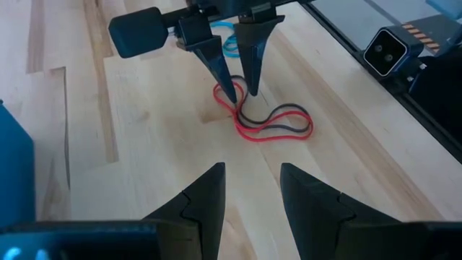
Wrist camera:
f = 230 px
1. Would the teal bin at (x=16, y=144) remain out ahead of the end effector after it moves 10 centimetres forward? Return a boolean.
False
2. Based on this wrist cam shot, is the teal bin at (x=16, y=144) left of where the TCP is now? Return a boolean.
True
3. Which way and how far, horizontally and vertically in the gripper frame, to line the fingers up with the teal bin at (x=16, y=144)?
Left by 19.3 centimetres, down by 2.1 centimetres
